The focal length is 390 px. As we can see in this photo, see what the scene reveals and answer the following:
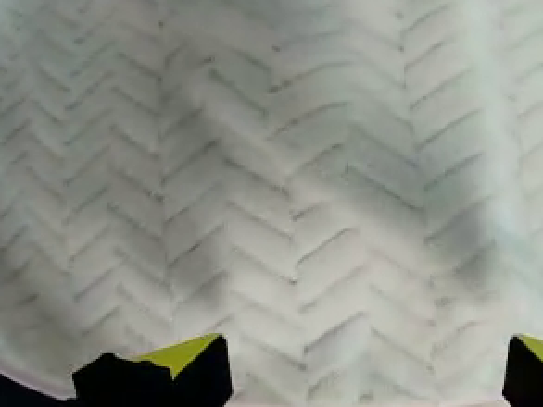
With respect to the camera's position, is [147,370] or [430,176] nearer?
[147,370]

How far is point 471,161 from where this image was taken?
0.135 m

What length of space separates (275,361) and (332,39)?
0.431 ft

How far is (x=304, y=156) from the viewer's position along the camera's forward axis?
14.8 centimetres

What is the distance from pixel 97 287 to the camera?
0.539ft

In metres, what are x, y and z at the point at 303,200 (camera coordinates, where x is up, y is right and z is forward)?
(0.001, 0.012, 0.148)

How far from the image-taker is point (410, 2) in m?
0.142

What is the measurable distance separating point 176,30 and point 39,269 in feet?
0.430

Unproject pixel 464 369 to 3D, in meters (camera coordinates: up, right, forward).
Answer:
(-0.067, 0.073, 0.131)

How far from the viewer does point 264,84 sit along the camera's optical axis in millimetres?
152

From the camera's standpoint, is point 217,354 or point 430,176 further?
point 430,176

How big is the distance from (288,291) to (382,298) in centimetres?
3.6

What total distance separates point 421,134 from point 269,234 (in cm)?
7.0

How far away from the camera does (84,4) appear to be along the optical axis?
174 millimetres

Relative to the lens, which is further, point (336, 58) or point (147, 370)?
point (336, 58)

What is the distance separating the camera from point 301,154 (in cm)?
14.9

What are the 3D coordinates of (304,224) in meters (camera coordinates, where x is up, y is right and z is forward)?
(-0.008, 0.013, 0.147)

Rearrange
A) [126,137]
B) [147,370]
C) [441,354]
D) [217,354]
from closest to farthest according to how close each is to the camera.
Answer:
[147,370]
[217,354]
[441,354]
[126,137]

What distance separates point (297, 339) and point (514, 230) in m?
0.096

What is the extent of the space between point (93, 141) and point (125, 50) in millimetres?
44

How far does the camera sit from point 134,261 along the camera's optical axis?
0.528 ft

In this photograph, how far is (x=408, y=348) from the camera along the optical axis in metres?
0.136

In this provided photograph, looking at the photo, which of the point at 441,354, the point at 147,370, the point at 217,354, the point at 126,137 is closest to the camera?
the point at 147,370
